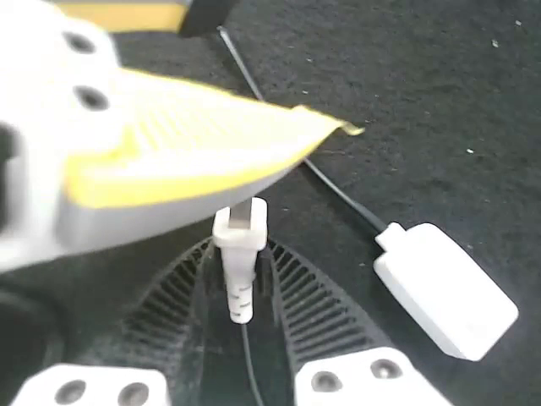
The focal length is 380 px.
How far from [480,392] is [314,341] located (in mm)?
118

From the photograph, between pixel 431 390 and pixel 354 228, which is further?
pixel 354 228

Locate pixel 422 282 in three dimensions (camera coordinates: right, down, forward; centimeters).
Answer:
(6.0, 3.2, 14.8)

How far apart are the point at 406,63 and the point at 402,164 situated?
0.05 metres

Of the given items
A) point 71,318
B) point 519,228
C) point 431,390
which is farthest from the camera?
point 519,228

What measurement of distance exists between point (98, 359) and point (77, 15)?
7.7cm

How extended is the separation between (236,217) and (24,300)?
101 millimetres

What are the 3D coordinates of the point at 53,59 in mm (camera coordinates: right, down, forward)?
(-26, -17, 47)

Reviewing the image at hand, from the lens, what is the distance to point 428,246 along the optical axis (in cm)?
15.4

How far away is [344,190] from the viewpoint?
173 mm

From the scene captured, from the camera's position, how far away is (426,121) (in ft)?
0.60

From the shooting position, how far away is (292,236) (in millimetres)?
166

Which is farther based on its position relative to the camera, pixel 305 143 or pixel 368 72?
pixel 368 72

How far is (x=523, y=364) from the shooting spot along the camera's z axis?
162 mm

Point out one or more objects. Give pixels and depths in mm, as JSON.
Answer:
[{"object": "small white two-prong plug", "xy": [238, 283], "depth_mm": 125}, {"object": "socket", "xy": [444, 288], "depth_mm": 147}]

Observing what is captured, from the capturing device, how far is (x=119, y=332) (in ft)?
0.28

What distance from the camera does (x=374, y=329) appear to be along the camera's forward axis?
0.09 meters

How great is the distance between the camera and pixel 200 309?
96 mm
